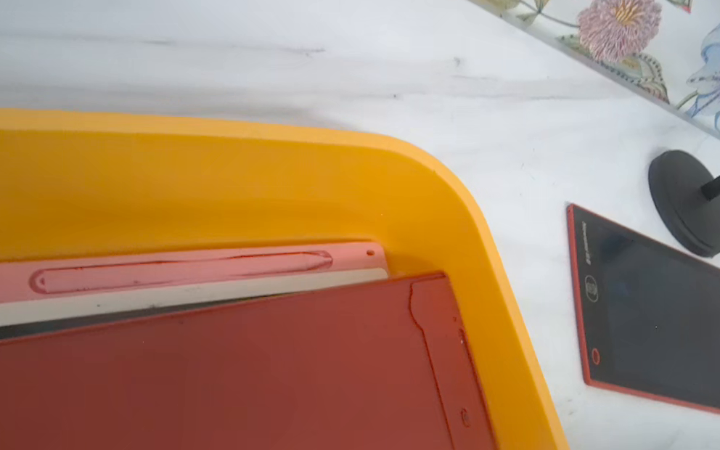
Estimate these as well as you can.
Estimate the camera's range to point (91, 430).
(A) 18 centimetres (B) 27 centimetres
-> A
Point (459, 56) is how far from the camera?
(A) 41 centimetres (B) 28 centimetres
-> A
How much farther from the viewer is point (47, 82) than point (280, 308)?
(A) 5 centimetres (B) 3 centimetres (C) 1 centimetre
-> A
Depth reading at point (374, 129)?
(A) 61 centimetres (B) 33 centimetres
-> B
